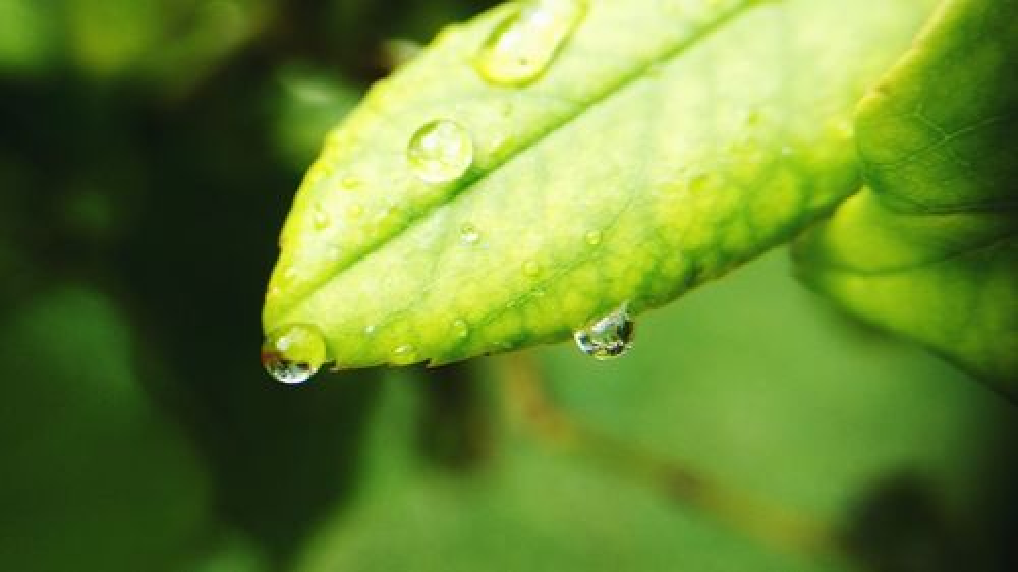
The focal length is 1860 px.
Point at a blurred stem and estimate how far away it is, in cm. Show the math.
Pixel: (658, 467)
Opposite edges: (499, 381), (837, 556)
Size in the image = √((837 − 499)² + (556 − 381)²) = 381 px
Real size ≈ 3.3 cm
Distance = focal length × real size ÷ size in the image = 1860 × 3.3 ÷ 381 = 16.1 cm
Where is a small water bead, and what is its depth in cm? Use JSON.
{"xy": [440, 151], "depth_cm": 9.1}
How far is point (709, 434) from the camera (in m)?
0.168
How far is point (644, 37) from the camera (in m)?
0.095
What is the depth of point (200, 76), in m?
0.122
